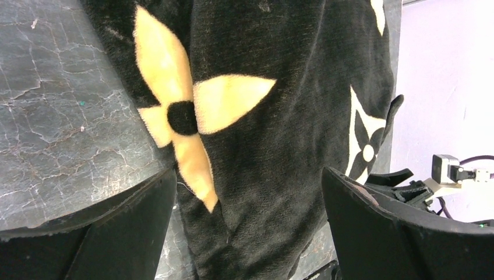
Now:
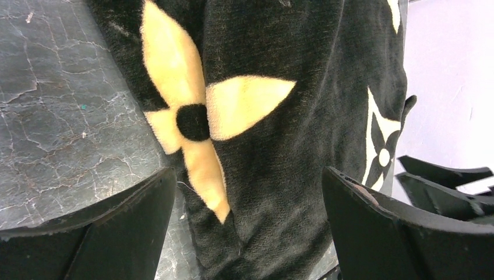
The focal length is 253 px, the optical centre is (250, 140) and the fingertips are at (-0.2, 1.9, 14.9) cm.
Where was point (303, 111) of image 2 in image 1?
[283, 106]
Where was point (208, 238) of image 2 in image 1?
[197, 226]
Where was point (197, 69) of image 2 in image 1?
[185, 69]
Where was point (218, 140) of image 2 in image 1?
[205, 133]
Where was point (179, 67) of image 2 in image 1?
[169, 68]
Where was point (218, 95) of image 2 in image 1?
[203, 92]
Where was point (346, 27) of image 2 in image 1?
[328, 30]
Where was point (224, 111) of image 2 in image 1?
[210, 107]
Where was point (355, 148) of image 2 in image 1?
[337, 143]
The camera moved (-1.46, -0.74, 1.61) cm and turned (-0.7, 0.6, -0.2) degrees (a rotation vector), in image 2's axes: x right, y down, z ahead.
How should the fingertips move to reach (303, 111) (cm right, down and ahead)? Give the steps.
In image 1: (283, 106)
Lens distortion: small
Without the rotation = (283, 106) rotated by (0.7, -0.6, 0.2) degrees = (280, 103)
Shift in x = 280 - 303 = -23 px
Pixels from centre = 280 - 250 = 30 px
Depth = (focal length × move right - pixels from centre × move ahead) / shift = (253 × (-1.46) - 30 × 1.61) / (-23) = (-369.38 - 48.3) / (-23) = -417.68 / (-23) = 18.2 cm
Right of the camera = (x - centre x) × depth / focal length = (303 - 250) × 18.2 / 253 = 3.8 cm
Down from the camera = (y - centre y) × depth / focal length = (111 - 140) × 18.2 / 253 = -2.1 cm
From the fingertips = (right, down, depth) - fingertips = (3.8, -2.1, 18.2) - (-0.2, 1.9, 14.9) = (4.0, -4.0, 3.3) cm
Between the fingers? no
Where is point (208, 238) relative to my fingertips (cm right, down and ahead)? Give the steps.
In image 1: (197, 226)
Lens distortion: small
Without the rotation = (197, 226) rotated by (0.7, -0.6, 0.2) degrees = (194, 223)
Shift in y = 223 - 238 = -15 px
Pixels from centre = 223 - 140 = 83 px
Depth = (focal length × move down - pixels from centre × move ahead) / shift = (253 × (-0.74) - 83 × 1.61) / (-15) = (-187.22 - 133.63) / (-15) = -320.85 / (-15) = 21.4 cm
Right of the camera = (x - centre x) × depth / focal length = (208 - 250) × 21.4 / 253 = -3.6 cm
Down from the camera = (y - centre y) × depth / focal length = (238 - 140) × 21.4 / 253 = 8.3 cm
From the fingertips = (right, down, depth) - fingertips = (-3.6, 8.3, 21.4) - (-0.2, 1.9, 14.9) = (-3.4, 6.4, 6.5) cm
Between the fingers? no
